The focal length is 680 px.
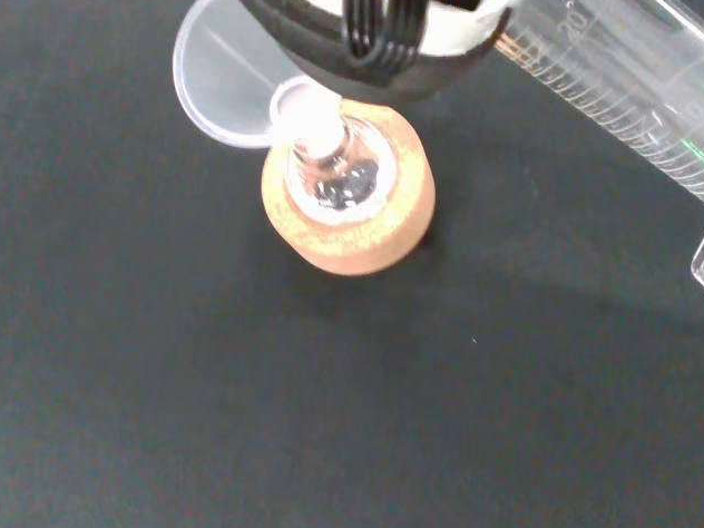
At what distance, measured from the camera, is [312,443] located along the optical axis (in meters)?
0.310

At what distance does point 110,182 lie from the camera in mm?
383

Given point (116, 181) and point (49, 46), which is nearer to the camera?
point (116, 181)

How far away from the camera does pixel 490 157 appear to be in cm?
33.0

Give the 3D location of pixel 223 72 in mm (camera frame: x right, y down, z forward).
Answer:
(-45, -67, 240)

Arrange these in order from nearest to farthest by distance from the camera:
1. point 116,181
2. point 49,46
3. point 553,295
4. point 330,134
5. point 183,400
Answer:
point 330,134, point 553,295, point 183,400, point 116,181, point 49,46

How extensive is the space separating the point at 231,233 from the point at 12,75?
19.2 cm

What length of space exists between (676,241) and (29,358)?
0.322 metres

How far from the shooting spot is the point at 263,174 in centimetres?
32.5

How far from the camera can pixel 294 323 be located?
0.330m

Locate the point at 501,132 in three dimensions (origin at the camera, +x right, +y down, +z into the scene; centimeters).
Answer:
(7.3, -6.5, 33.3)

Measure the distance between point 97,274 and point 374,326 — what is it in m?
0.156

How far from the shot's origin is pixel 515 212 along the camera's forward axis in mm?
319

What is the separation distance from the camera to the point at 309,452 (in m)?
0.309

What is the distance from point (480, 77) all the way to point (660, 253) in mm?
123

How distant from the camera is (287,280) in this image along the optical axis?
33.8cm

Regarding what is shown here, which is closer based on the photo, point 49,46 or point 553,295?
point 553,295

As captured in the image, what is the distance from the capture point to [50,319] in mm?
365

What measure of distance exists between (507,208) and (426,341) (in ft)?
0.242

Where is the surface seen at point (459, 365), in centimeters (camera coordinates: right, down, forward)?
(4.8, 4.6, 30.4)

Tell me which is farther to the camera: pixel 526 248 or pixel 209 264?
pixel 209 264

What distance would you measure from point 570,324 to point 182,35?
196 mm

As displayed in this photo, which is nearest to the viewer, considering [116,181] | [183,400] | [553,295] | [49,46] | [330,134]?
[330,134]
